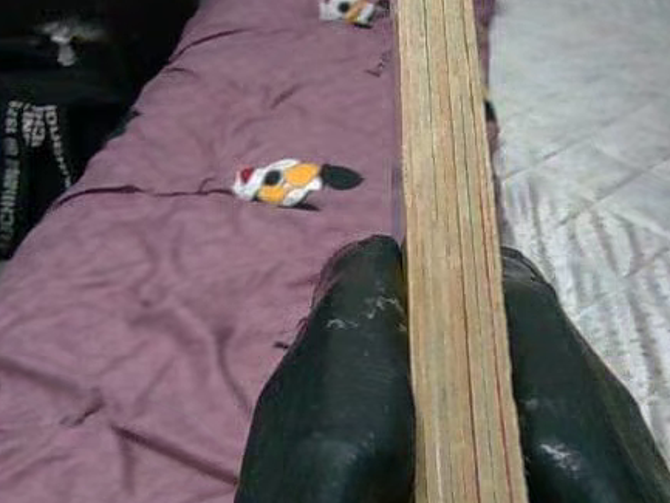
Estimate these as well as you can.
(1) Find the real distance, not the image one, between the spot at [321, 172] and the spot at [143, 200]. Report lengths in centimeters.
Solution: 19.5
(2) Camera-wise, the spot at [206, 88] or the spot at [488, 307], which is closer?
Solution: spot at [488, 307]
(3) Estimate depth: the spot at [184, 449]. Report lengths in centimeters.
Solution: 45.0
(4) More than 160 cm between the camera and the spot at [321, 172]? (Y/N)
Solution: N
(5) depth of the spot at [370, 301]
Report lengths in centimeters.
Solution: 7.5
